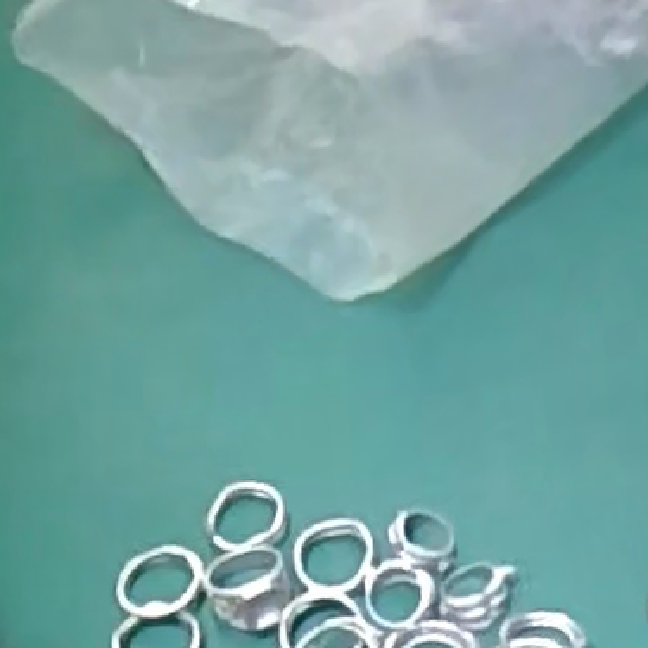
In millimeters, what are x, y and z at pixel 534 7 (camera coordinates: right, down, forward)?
(72, -108, 460)

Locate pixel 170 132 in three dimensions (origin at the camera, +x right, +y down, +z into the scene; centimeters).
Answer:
(-5.2, -6.5, 46.8)

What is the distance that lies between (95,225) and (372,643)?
0.187 metres

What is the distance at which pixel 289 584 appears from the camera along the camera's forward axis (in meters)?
0.348

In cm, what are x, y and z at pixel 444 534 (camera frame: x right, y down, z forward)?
(3.2, 5.6, 35.2)

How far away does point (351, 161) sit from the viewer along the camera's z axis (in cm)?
46.0

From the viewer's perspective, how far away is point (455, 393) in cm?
38.5

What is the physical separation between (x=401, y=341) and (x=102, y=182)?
0.126 m

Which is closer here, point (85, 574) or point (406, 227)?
point (85, 574)

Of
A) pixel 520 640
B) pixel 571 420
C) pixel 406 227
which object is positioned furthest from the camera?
pixel 406 227

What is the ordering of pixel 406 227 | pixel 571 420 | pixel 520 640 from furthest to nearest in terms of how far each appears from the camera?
pixel 406 227
pixel 571 420
pixel 520 640

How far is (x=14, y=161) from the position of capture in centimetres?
47.3

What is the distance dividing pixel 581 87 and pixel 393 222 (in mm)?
84

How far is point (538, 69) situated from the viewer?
0.451 metres

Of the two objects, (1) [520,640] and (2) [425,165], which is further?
(2) [425,165]

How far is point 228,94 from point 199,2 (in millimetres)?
89

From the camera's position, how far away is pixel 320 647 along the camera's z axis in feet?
1.087

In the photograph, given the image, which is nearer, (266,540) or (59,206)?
(266,540)

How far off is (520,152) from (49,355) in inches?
6.45

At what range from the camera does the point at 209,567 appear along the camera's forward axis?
1.174 feet

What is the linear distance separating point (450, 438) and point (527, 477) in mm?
25

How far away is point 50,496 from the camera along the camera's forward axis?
1.259 ft

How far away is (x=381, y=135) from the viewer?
18.30 inches
